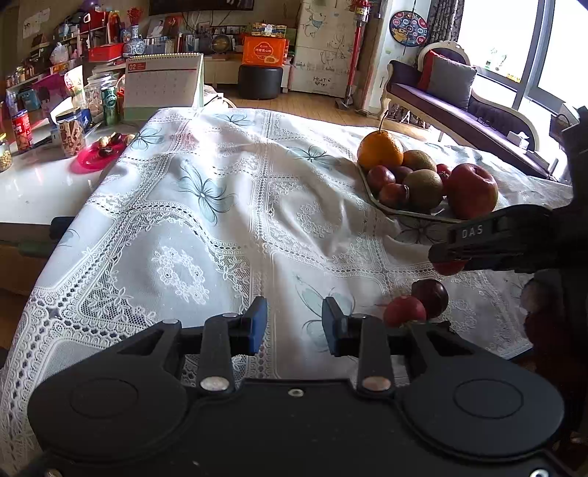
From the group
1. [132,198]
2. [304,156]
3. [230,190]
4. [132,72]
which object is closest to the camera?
[132,198]

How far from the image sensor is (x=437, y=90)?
1751 mm

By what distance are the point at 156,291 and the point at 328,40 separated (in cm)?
289.1

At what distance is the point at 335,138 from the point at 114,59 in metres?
3.02

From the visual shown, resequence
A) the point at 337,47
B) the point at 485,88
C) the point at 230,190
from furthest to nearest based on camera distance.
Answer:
the point at 337,47 > the point at 485,88 > the point at 230,190

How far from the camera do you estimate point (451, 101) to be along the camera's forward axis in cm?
170.8

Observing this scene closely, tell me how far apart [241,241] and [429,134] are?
2562mm

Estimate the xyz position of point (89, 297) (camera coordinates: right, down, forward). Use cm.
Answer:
(-11.1, 3.1, 11.4)

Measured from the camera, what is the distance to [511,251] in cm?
13.7

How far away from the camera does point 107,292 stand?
0.12 meters

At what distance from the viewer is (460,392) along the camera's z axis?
5.0cm

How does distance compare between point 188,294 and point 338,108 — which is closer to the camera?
point 188,294

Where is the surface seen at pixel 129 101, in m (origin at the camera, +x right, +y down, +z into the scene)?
(-0.523, -0.427, 0.656)

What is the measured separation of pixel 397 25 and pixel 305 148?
2407mm

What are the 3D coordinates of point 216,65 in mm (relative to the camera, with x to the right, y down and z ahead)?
(-792, -1692, 2207)

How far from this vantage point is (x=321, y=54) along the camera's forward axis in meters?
2.29

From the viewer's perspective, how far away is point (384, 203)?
31.1 centimetres

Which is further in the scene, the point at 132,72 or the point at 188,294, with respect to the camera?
the point at 132,72

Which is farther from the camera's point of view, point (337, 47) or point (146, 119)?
point (337, 47)

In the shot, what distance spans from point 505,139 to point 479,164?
977 millimetres

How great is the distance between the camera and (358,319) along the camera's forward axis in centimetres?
10.5

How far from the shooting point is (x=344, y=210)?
0.30m

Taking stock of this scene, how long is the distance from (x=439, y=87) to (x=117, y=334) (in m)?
2.39
